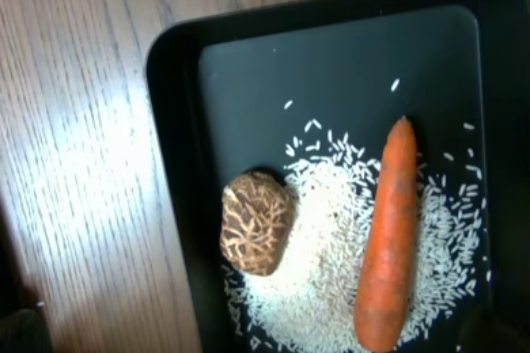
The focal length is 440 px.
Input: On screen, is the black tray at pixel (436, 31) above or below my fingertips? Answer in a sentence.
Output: The black tray at pixel (436, 31) appears above the fingertips in the camera image.
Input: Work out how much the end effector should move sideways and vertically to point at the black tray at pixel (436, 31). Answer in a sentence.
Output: Move 99 mm right and 38 mm up to align with the black tray.
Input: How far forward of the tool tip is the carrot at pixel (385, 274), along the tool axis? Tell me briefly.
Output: Approx. 130 mm.
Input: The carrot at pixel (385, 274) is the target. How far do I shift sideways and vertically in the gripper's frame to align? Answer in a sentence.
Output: To center the carrot at pixel (385, 274) on the tool axis, the gripper moves 75 mm right and 89 mm down.
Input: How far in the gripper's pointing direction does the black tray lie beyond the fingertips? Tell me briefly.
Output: 178 mm ahead.
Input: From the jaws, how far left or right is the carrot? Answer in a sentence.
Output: My estimate is 75 mm right.
